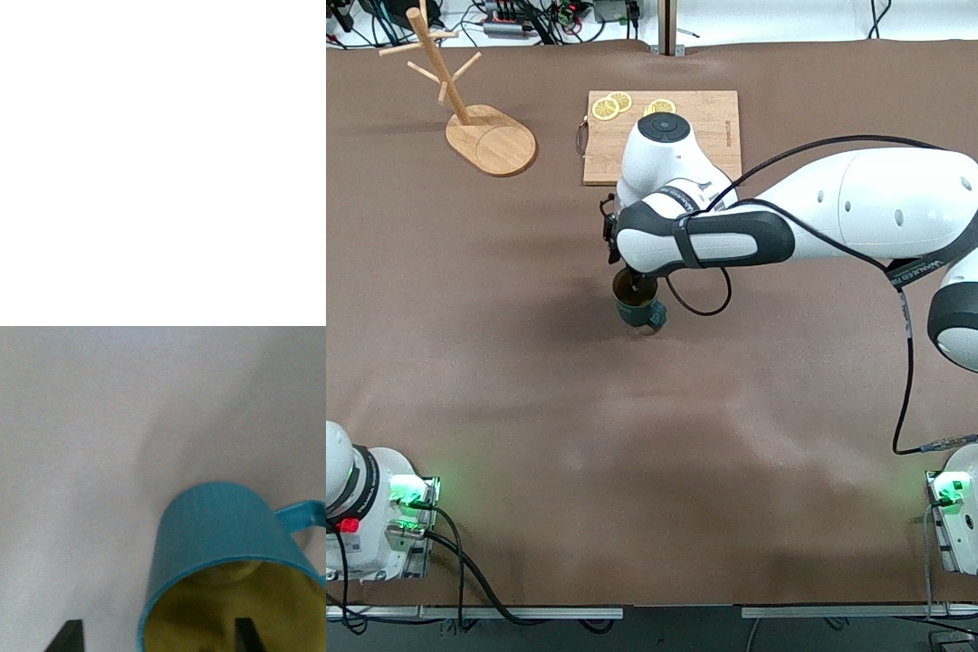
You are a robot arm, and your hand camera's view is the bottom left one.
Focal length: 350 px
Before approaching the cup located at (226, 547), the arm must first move 2.6 centimeters to the right and 4.9 centimeters up.
